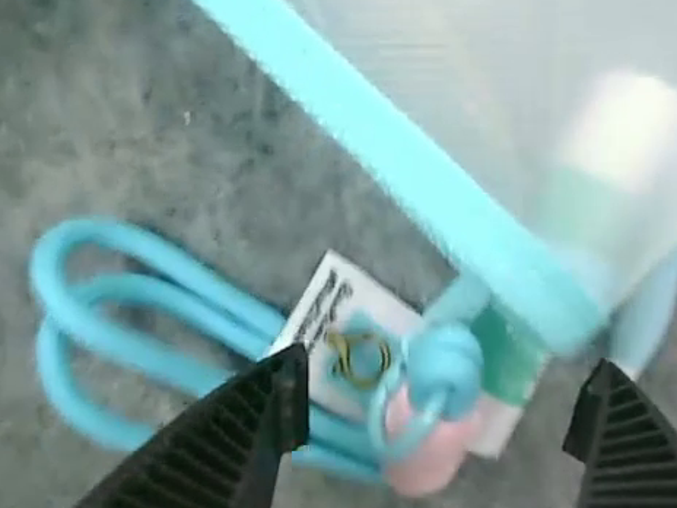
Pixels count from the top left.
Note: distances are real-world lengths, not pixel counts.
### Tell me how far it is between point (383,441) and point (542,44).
8.9 centimetres

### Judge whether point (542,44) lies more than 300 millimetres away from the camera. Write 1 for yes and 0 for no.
0

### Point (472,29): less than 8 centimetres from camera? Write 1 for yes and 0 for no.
0

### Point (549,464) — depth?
15.3 centimetres

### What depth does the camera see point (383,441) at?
13.0 centimetres

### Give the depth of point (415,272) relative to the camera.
14.3 centimetres

